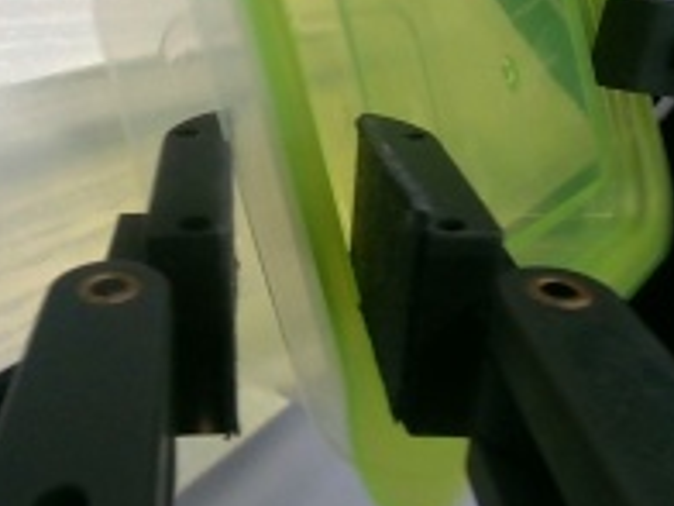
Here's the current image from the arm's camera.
what depth is the container at (428, 43) at
A: 8 inches B: 16 inches C: 4 inches D: 32 inches
A
Tell me the depth offset from pixel (545, 380) to pixel (469, 46).
A: 3 inches B: 5 inches
B
Which is at less depth: pixel (435, 394) or pixel (637, 8)?
A: pixel (435, 394) B: pixel (637, 8)
A
What's the distance to pixel (414, 98) from the camera position?
A: 5 inches B: 4 inches C: 8 inches D: 11 inches
C
Which of the two, pixel (424, 60) or pixel (104, 314), is further from the camera?
A: pixel (424, 60) B: pixel (104, 314)
A
